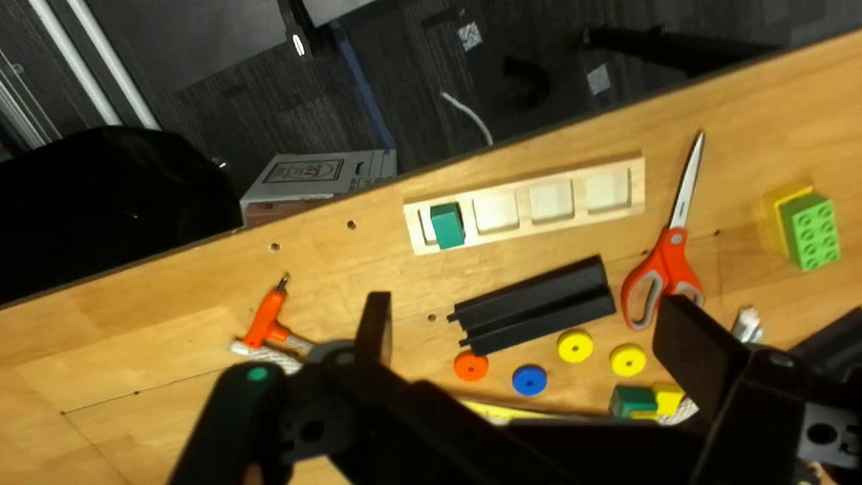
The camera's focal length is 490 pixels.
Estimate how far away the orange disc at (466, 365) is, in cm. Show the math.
Real size ≈ 3.7 cm
Edge pixels: (455, 361), (485, 373)
Size in pixels = √((485 − 455)² + (373 − 361)²) = 32 px
Depth = focal length × real size ÷ size in pixels = 490 × 3.7 ÷ 32 = 56.7 cm
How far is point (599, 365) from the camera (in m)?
0.55
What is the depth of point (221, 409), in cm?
9.6
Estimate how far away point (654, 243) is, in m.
0.48
